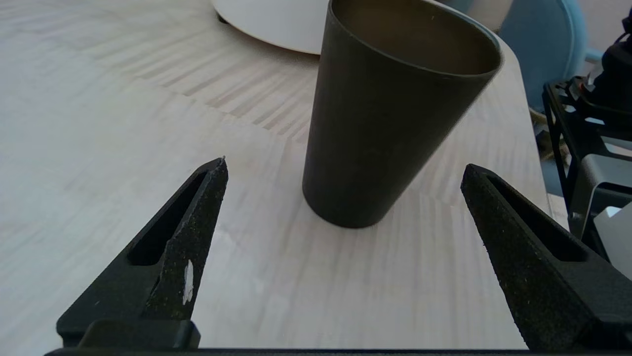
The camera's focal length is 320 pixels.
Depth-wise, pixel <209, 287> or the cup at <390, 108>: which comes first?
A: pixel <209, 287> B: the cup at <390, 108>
B
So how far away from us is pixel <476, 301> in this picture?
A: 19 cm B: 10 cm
A
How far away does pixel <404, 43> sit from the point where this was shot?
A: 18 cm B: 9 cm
A
